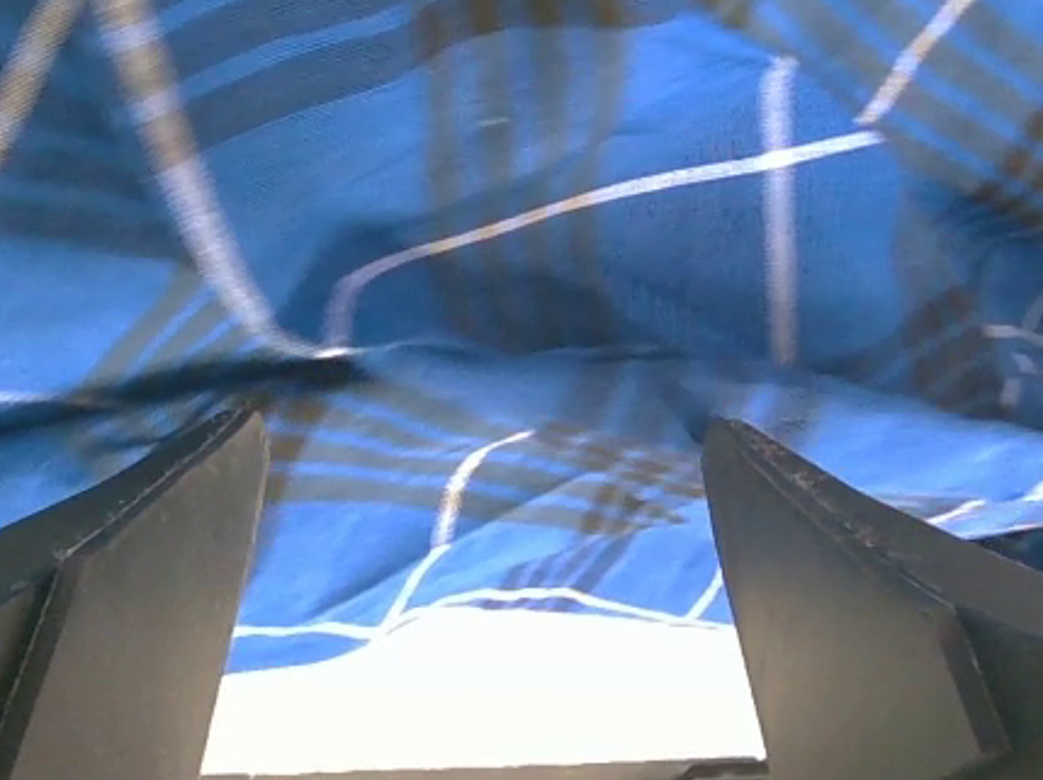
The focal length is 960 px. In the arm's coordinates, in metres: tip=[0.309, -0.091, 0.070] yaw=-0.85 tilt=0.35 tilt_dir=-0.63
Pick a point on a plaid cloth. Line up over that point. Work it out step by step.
Plaid cloth: at (516, 108)
Where the gripper would land: (422, 304)
Offset right in the image ≈ 0.016 m
Offset up in the image ≈ 0.038 m
Image right, in the arm's axes = (cos(yaw), sin(yaw)) = (cos(-0.85), sin(-0.85)) = (0.660, -0.751)
Image up, in the arm's axes = (-sin(yaw), cos(yaw)) = (0.751, 0.660)
Move = offset right × image right + offset up × image up = 0.016 × (0.660, -0.751) + 0.038 × (0.751, 0.660) = (0.039, 0.013) m
Target = tip + move = (0.309, -0.091) + (0.039, 0.013) = (0.348, -0.078) m
Length of the move = √(0.039² + 0.013²) = 0.041 m
Lined up to begin with (within 0.02 m)? 0.041 ≥ 0.02, so no
